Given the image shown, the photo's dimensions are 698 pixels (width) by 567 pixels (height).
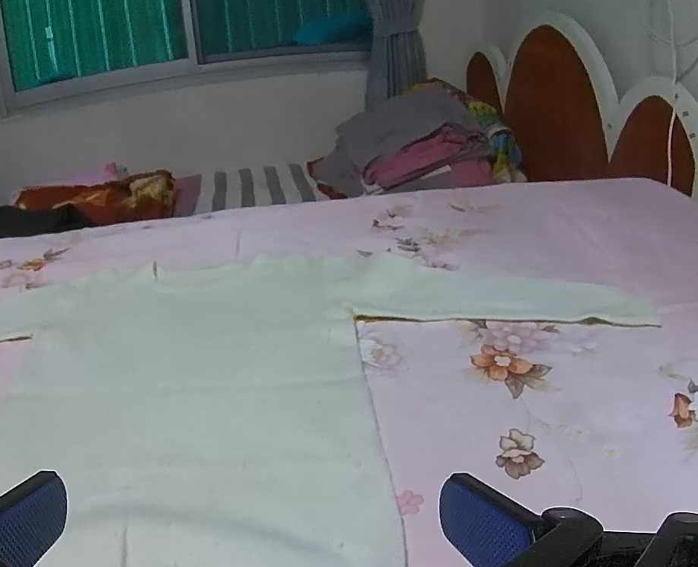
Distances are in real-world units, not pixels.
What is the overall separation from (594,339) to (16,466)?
1.933ft

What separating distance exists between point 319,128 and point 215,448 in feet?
6.76

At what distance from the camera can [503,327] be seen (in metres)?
0.61

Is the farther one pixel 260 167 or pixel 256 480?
pixel 260 167

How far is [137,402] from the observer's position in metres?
0.49

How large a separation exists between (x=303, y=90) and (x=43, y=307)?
1.83 m

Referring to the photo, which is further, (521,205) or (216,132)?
(216,132)

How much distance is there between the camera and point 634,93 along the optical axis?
4.191ft

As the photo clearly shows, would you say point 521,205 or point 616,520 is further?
point 521,205

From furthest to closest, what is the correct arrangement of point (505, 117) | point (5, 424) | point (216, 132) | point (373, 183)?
1. point (216, 132)
2. point (505, 117)
3. point (373, 183)
4. point (5, 424)

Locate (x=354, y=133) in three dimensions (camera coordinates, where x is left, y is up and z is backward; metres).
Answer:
(-0.031, 0.555, -2.060)

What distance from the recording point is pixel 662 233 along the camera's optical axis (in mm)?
850

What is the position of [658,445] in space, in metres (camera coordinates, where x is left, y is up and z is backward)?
(-0.277, -0.131, -0.430)

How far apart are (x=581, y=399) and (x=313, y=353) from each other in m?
0.27

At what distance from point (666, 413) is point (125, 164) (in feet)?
7.33

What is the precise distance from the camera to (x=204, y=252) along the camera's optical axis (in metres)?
0.81

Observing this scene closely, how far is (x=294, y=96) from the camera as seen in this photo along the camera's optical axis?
227.4cm

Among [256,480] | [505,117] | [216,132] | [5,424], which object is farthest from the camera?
[216,132]

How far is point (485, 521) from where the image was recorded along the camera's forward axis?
0.11 m

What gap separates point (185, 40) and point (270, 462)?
214.7cm

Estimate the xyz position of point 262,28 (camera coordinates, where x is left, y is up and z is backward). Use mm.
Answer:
(323, 1072, -2184)

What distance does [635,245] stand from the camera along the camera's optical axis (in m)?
0.81

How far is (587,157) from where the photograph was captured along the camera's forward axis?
60.93 inches
